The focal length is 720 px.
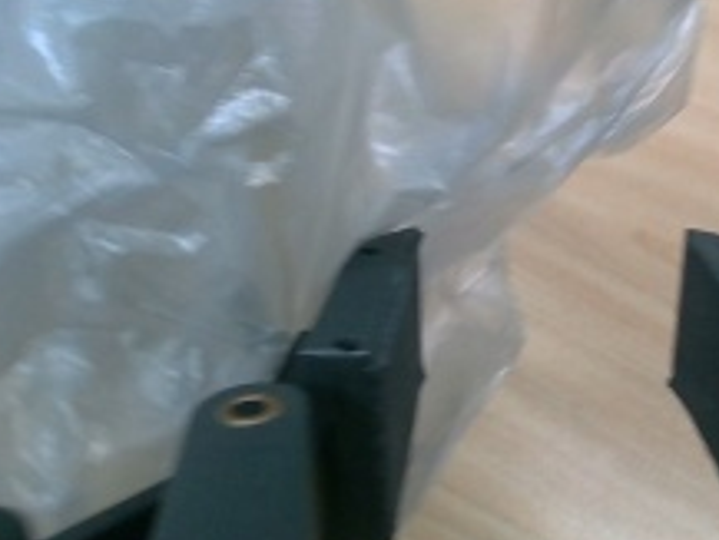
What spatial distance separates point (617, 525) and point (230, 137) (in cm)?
13.7

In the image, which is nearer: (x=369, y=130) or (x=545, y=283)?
(x=369, y=130)

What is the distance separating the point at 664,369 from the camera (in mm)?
203

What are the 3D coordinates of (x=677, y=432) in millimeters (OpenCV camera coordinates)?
(89, 46, 191)

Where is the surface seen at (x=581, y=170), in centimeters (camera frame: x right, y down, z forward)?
(8.1, -3.6, 25.2)

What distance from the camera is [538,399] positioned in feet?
0.678

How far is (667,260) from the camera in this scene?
223 millimetres

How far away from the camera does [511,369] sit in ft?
0.702

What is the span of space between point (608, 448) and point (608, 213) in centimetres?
8.5

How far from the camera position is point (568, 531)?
0.184m

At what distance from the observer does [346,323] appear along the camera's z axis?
0.077 m

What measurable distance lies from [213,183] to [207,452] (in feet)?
0.233

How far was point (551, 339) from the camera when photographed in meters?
0.217

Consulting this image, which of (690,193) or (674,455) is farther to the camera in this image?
(690,193)

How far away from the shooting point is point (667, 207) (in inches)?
9.25

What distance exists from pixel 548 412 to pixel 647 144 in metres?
0.114

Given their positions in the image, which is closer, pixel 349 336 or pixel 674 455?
pixel 349 336

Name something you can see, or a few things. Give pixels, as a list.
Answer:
- bag (84,127)
